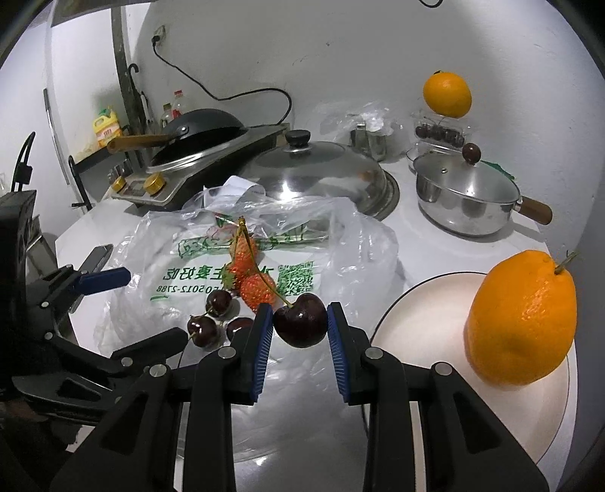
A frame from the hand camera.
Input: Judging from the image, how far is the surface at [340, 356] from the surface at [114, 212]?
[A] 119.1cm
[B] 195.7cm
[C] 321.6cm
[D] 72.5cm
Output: [D]
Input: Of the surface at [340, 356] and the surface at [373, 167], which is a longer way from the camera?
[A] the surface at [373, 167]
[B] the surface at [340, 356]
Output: [A]
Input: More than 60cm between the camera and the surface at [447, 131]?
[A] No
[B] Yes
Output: [A]
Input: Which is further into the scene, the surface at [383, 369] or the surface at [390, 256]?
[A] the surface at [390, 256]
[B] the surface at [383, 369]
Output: [A]
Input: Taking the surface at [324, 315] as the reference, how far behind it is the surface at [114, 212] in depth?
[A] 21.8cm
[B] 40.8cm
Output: [B]
